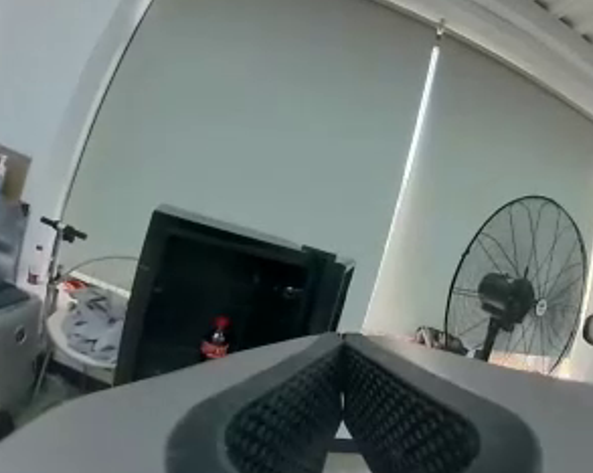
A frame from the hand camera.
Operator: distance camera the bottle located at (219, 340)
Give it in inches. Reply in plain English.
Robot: The depth of the bottle located at (219, 340) is 29.8 inches.
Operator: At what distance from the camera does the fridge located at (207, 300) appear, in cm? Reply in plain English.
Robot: The camera is separated from the fridge located at (207, 300) by 87.9 centimeters.
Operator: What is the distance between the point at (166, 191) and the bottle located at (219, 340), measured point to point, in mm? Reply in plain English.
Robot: The bottle located at (219, 340) lies at a distance from the point at (166, 191) of about 1044 millimeters.
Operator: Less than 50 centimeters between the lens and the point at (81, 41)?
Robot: no
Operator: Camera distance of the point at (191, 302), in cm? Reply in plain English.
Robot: From where the picture was taken, the point at (191, 302) is about 88.4 centimeters away.
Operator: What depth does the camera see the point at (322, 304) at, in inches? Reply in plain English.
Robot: The camera sees the point at (322, 304) at a depth of 26.8 inches.
